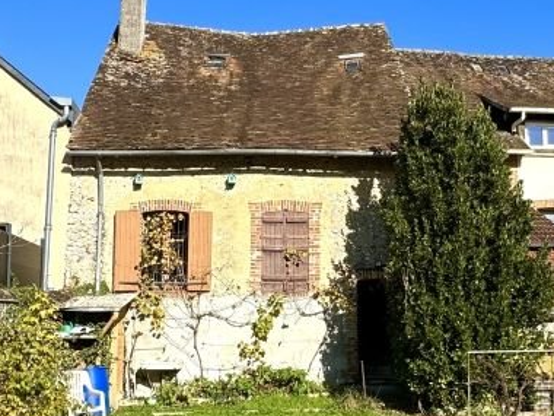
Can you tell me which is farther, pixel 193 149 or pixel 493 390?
pixel 193 149

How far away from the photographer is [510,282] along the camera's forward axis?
9.69 m

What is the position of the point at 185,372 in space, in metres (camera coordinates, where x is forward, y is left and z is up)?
(11.74, 1.55, -2.82)

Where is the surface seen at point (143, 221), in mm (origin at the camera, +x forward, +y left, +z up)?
(12373, 2349, -246)

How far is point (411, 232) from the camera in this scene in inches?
402

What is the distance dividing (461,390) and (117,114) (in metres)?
8.13

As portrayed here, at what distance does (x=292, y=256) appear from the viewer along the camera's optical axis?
12.2m

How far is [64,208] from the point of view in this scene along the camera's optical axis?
12.5 meters

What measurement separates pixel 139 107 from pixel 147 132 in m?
1.08

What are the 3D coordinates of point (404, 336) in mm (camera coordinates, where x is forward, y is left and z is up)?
(10175, -1919, -1929)

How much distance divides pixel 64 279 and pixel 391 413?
6.19 meters

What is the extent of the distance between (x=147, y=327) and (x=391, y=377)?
4393 millimetres

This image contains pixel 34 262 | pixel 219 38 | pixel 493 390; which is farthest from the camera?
pixel 219 38

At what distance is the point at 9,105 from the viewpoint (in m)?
12.9

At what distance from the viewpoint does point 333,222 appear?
12.4 m

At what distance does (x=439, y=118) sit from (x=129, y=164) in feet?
18.4

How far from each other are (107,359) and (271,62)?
881cm

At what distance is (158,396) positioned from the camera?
1122cm

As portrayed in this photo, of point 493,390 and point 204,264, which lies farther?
point 204,264

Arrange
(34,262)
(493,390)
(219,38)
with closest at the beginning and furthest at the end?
(493,390) < (34,262) < (219,38)

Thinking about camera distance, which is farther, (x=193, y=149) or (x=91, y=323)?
(x=193, y=149)

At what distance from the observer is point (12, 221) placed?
12462 millimetres

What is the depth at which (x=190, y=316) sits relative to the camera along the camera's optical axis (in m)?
11.9
